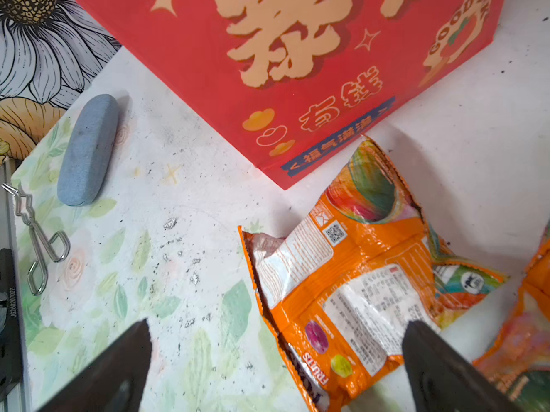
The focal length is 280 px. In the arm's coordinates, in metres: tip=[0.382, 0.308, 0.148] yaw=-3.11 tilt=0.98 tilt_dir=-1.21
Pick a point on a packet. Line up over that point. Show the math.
Packet: at (364, 271)
Where the gripper would land: (342, 326)
Offset right in the image: about 0.018 m
Offset up in the image: about 0.030 m
Image right, in the arm's axes = (cos(yaw), sin(yaw)) = (cos(-3.11), sin(-3.11)) = (-1.000, -0.032)
Image up, in the arm's axes = (-sin(yaw), cos(yaw)) = (0.032, -1.000)
Move = offset right * image right + offset up * image up = 0.018 * (-1.000, -0.032) + 0.030 * (0.032, -1.000) = (-0.017, -0.031) m
Goal = tip + move = (0.382, 0.308) + (-0.017, -0.031) = (0.365, 0.277) m
Length of the move = sqrt((-0.017)^2 + (-0.031)^2) = 0.035 m
Lined up before moving (within 0.02 m)? 0.035 >= 0.02, so no
